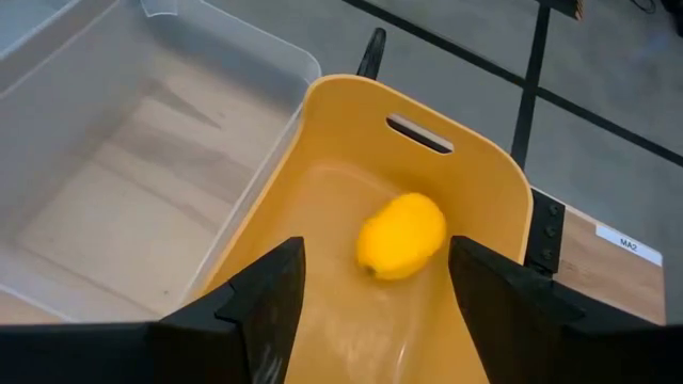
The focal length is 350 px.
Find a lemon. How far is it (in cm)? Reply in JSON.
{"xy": [400, 235], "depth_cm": 21.0}
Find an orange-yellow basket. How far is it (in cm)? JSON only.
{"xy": [352, 127], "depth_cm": 23.1}
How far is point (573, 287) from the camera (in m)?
0.275
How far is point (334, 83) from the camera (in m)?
0.202
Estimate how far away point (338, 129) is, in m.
0.233
